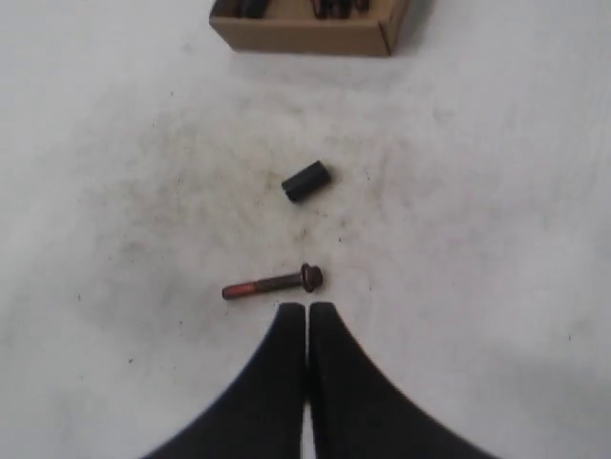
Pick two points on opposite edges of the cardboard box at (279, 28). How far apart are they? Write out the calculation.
Real span ≈ 15.5 cm
Edges: (213, 28), (398, 28)
Apparent span = 398 - 213 = 185 px
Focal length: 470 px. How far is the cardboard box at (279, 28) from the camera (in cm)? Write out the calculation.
Depth = focal length · real span / apparent span = 470 · 15.5 / 185 = 39.4 cm
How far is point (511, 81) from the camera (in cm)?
32.5
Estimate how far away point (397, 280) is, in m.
0.301
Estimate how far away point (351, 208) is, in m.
0.330
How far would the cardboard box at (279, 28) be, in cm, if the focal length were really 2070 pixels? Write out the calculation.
Depth = focal length · real span / apparent span = 2070 · 15.5 / 185 = 173.4 cm
